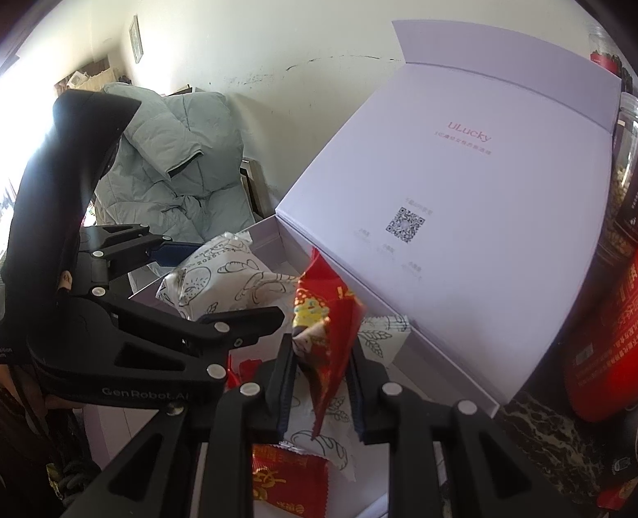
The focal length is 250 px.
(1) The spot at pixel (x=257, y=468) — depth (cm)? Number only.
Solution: 10.3
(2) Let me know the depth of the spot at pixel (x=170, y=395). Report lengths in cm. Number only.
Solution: 6.4
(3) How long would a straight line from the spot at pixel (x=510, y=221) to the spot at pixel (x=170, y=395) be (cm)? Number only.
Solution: 17.9
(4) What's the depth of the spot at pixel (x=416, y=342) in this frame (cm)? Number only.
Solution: 13.1
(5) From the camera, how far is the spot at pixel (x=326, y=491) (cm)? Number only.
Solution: 10.1
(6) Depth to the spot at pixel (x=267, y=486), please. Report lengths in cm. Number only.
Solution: 9.5
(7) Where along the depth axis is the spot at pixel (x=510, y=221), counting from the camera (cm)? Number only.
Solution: 11.2
